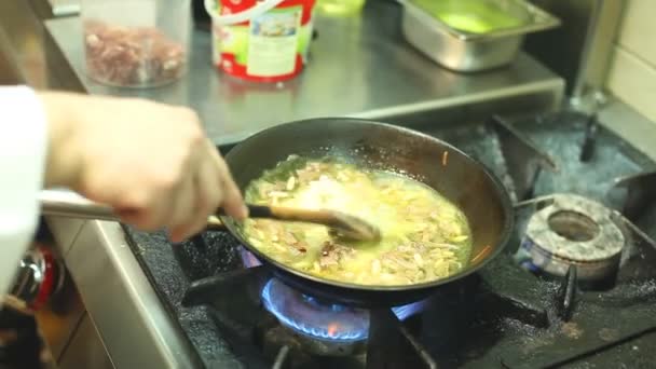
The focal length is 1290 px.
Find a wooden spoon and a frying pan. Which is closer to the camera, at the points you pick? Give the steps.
Wooden spoon: pixel (318, 217), depth ≈ 119.7 cm
Frying pan: pixel (381, 156), depth ≈ 134.5 cm
Comparison: 119.7 < 134.5
Answer: wooden spoon
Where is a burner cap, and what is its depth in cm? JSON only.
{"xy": [574, 237], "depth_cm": 137.3}
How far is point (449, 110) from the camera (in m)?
1.524
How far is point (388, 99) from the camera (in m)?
1.516
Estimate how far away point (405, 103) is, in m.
1.510
